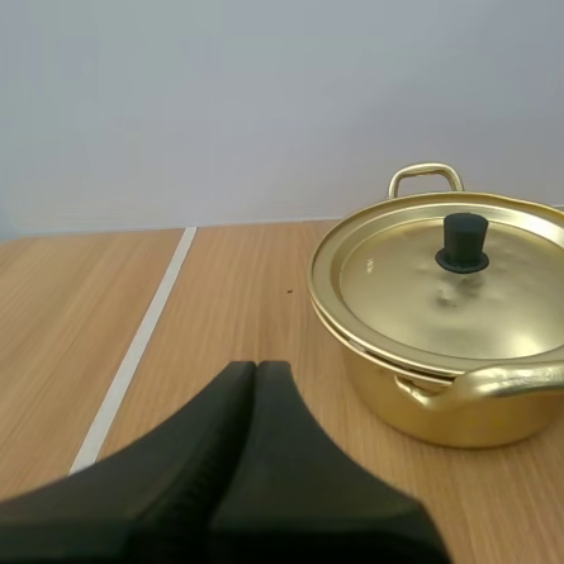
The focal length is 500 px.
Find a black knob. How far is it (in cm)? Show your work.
Position in the image: (461, 256)
Edges: (462, 213), (462, 273)
Span in the image = 273 - 213 = 60 px
Real span ≈ 3.1 cm
Distance from the camera = focal length × real span / span in the image = 500 × 3.1 / 60 = 25.8 cm
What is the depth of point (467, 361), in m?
0.204
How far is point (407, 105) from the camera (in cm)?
41.8
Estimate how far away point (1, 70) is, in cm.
41.0
